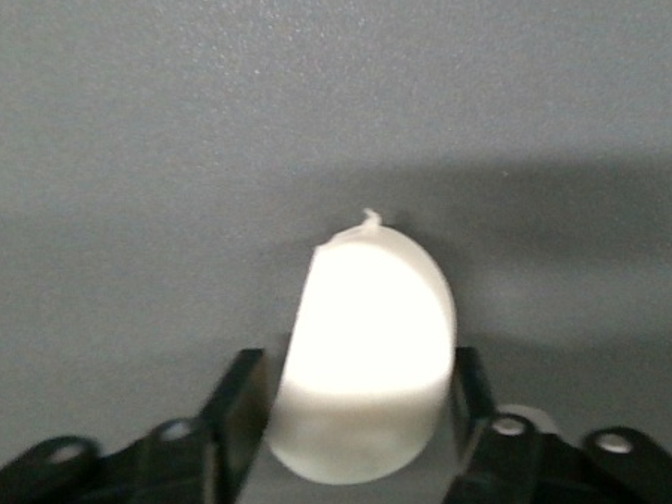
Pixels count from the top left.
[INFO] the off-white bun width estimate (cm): 4.1
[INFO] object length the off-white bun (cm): 6.4
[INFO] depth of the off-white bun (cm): 13.9
